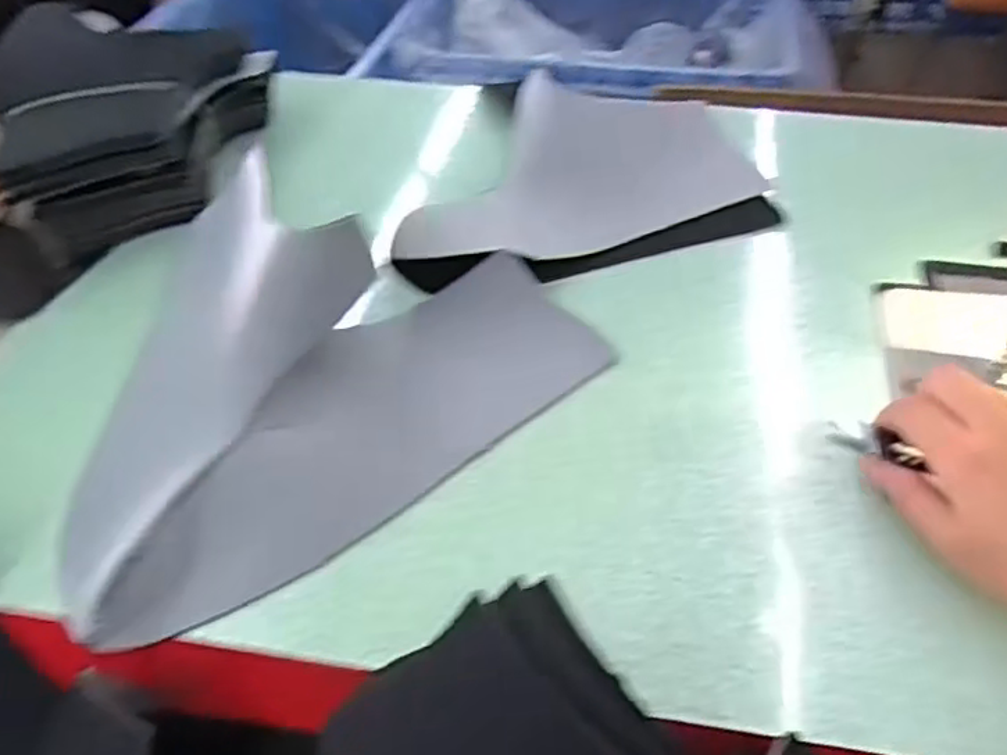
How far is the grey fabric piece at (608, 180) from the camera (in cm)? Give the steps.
Endpoints: (389, 256), (756, 168)
Physical size ~ 26.4 cm
Apparent size = sqrt((756 - 389)**2 + (256 - 168)**2) = 377 px
Focal length ~ 810 px
Depth = focal length * physical size / apparent size = 810 * 26.4 / 377 = 56.7 cm
